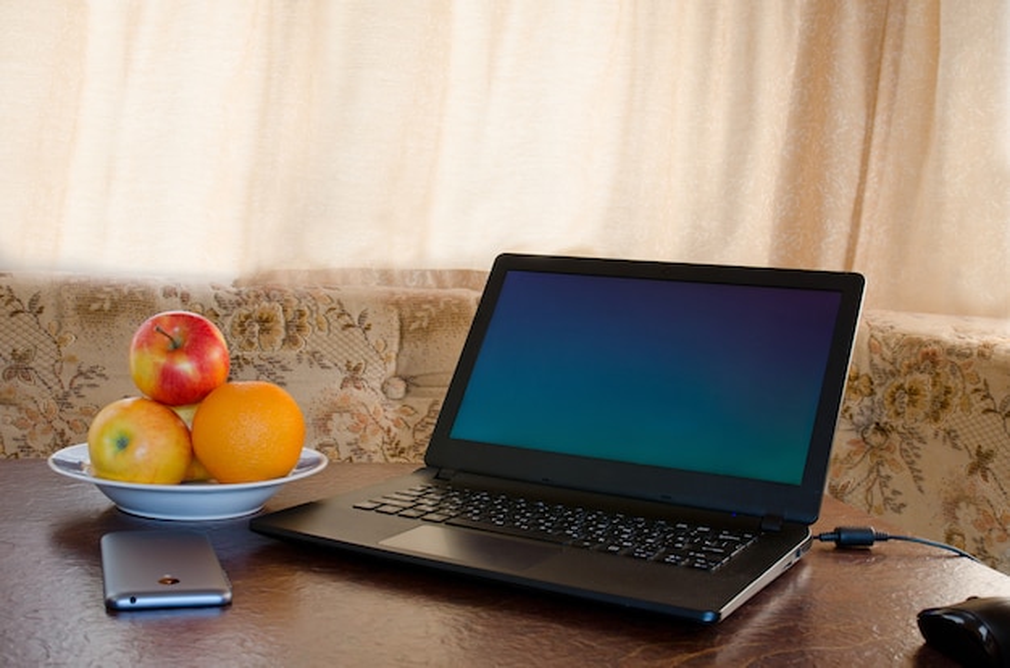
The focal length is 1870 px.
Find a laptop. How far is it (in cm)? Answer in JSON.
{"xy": [623, 438], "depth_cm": 140.5}
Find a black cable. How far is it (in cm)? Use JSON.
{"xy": [878, 536], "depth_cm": 133.9}
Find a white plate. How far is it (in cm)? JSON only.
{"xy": [184, 492], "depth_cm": 128.9}
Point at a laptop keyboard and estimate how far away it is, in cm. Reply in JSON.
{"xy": [568, 526], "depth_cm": 128.0}
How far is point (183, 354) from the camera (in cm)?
135.5
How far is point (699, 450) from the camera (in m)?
1.371
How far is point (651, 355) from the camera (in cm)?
142.3
